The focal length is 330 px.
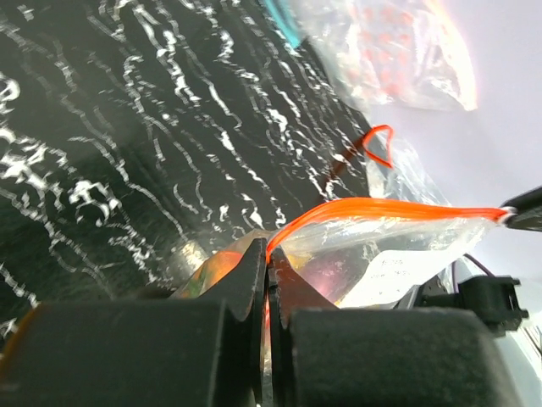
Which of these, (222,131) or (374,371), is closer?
(374,371)

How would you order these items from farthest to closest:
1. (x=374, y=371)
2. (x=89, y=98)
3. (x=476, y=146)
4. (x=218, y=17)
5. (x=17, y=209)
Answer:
(x=476, y=146)
(x=218, y=17)
(x=89, y=98)
(x=17, y=209)
(x=374, y=371)

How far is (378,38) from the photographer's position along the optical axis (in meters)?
0.645

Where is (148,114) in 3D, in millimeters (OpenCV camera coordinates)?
(-143, -106, 381)

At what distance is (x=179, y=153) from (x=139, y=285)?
0.158 m

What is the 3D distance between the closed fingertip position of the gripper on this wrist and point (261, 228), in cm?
27.8

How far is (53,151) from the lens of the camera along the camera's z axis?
303 mm

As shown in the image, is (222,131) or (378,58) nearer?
(222,131)

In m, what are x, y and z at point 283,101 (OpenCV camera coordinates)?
(0.019, -0.177, 0.555)

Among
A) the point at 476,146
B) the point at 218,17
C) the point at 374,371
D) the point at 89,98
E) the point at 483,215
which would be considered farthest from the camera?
the point at 476,146

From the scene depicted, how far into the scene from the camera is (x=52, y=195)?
0.951ft

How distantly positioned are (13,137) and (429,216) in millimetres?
345

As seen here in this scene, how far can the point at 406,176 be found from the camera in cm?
69.8

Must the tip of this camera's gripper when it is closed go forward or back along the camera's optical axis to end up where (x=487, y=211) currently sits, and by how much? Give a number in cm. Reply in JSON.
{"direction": "forward", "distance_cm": 10.0}

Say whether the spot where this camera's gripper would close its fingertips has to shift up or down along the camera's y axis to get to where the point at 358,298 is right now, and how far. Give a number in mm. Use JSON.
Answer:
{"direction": "down", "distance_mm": 42}

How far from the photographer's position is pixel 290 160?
512mm

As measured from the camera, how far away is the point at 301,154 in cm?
53.4

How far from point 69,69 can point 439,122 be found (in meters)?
0.681

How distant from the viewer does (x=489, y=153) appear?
2.247 ft

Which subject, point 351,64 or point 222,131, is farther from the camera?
point 351,64

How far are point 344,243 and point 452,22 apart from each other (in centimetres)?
61.1

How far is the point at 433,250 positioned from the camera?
0.770 feet

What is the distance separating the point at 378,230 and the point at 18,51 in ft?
1.204

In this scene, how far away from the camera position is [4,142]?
28.1cm

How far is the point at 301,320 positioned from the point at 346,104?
27.93 inches

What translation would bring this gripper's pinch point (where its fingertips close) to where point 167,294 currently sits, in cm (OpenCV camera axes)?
(-10.1, 6.7, 17.3)

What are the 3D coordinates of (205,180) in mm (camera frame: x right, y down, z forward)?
(-81, -32, 398)
